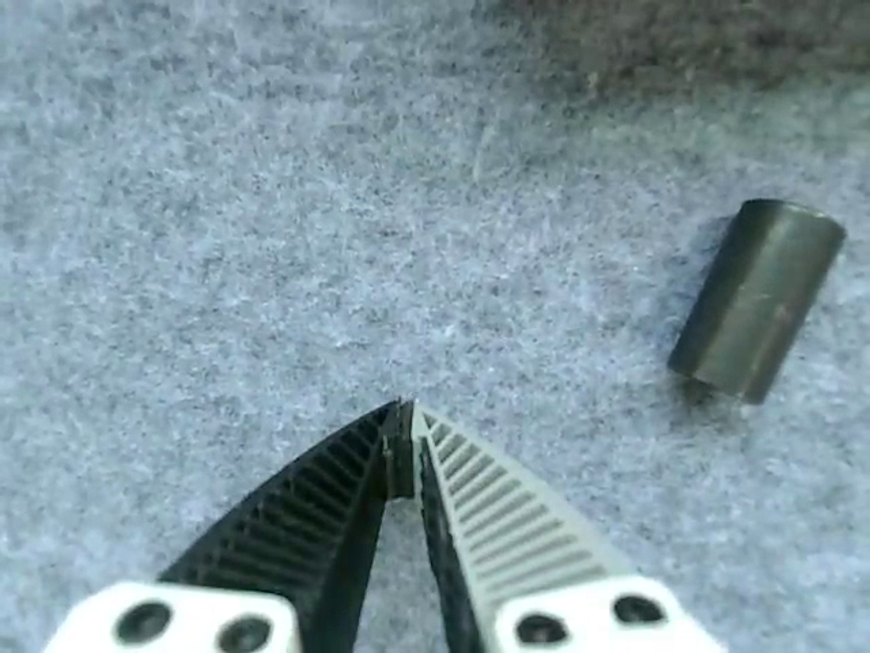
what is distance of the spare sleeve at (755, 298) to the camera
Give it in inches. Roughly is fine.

4

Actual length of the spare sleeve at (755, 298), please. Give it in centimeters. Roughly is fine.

3

